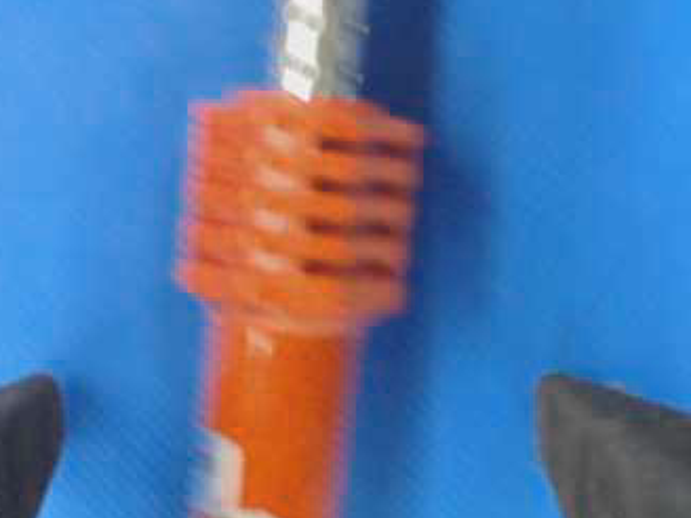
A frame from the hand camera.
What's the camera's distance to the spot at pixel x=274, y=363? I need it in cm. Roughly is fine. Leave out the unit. 13
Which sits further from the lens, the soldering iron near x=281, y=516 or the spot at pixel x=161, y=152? spot at pixel x=161, y=152
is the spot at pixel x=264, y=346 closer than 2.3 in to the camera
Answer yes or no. No
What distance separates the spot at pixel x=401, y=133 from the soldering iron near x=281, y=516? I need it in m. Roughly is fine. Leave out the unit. 0.04
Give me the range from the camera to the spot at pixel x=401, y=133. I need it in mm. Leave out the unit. 137
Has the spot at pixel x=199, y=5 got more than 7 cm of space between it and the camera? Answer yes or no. Yes
